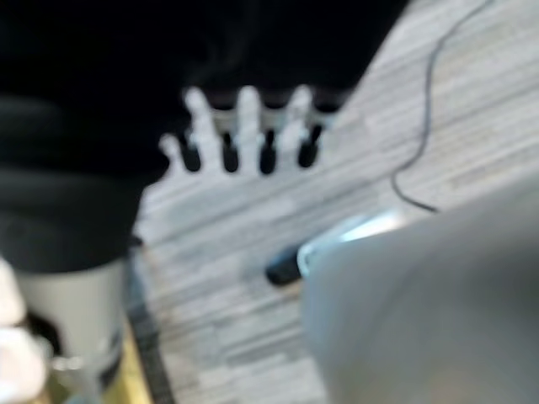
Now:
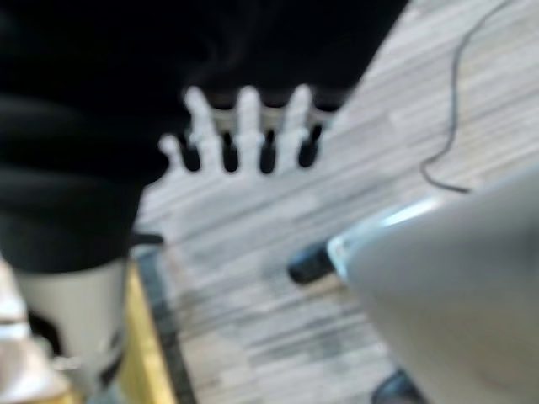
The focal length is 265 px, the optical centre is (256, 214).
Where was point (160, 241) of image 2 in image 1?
[139, 244]
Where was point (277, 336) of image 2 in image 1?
[255, 337]
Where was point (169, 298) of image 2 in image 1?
[149, 300]
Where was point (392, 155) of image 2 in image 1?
[367, 159]
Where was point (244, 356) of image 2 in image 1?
[223, 357]
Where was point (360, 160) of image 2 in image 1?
[337, 164]
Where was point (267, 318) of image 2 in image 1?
[245, 320]
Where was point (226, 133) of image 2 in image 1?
on the gripper
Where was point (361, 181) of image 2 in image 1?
[337, 185]
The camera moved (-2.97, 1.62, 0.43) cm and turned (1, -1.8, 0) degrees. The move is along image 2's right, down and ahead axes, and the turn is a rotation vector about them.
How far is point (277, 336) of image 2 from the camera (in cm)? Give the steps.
Match in image 1: (255, 337)
Lens distortion: small
Without the rotation = (255, 337) rotated by (-1, 1.8, 0) degrees = (263, 343)
Disparity in x = 263 - 277 = -14 px
Pixels from centre = 263 - 256 = 7 px
Depth = (focal length * move right - pixels from centre * move ahead) / disparity = (265 * (-2.97) - 7 * 0.43) / (-14) = (-787.05 - 3.01) / (-14) = -790.06 / (-14) = 56.4 cm
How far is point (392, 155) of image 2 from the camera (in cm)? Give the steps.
Match in image 1: (367, 159)
Lens distortion: small
Without the rotation = (367, 159) rotated by (-1, 1.8, 0) degrees = (377, 163)
Disparity in x = 377 - 392 = -15 px
Pixels from centre = 377 - 256 = 121 px
Depth = (focal length * move right - pixels from centre * move ahead) / disparity = (265 * (-2.97) - 121 * 0.43) / (-15) = (-787.05 - 52.03) / (-15) = -839.08 / (-15) = 55.9 cm
